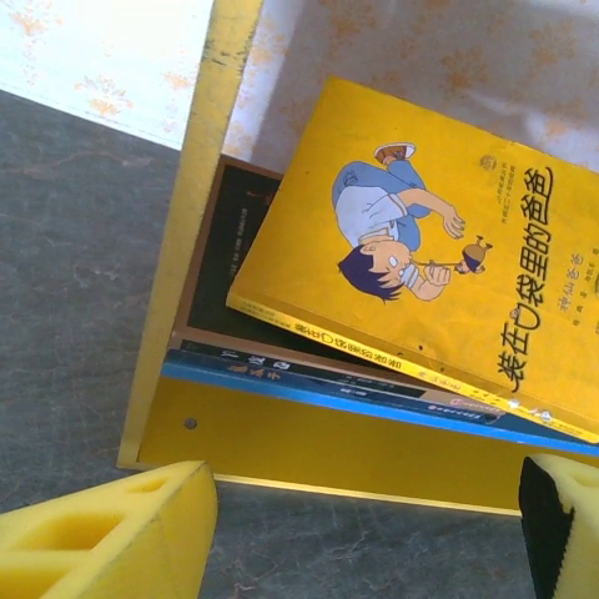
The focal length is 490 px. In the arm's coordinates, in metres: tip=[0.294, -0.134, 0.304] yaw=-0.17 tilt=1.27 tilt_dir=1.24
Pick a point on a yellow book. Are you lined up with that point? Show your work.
Yellow book: pixel (451, 256)
Where the gripper would land, going straight down: below the picture
Gap right in the picture ≈ 0.076 m
Gap up in the picture ≈ 0.161 m
Picture right, in the arm's axes = (cos(yaw), sin(yaw)) = (cos(-0.17), sin(-0.17)) = (0.986, -0.169)
Picture up, in the arm's axes = (-sin(yaw), cos(yaw)) = (0.169, 0.986)
Move = gap right * picture right + gap up * picture up = 0.076 * (0.986, -0.169) + 0.161 * (0.169, 0.986) = (0.102, 0.146) m
Goal = tip + move = (0.294, -0.134) + (0.102, 0.146) = (0.396, 0.012) m
Distance to move = sqrt(0.102^2 + 0.146^2) = 0.178 m
Lined up (within 0.02 m)? 0.178 >= 0.02, so no
